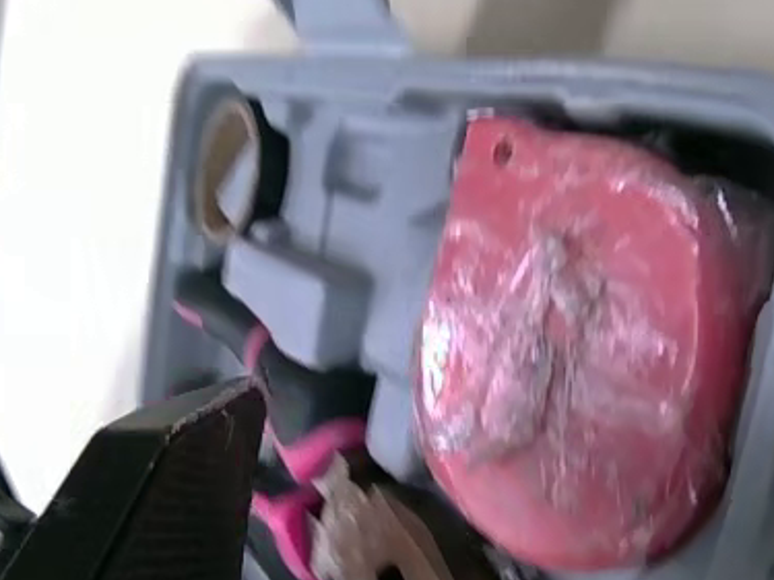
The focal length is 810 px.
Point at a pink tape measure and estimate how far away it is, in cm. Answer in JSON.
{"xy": [578, 358], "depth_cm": 9.5}
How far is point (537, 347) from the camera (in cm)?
9.9
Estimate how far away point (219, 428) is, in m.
0.087
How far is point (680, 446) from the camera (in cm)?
8.3
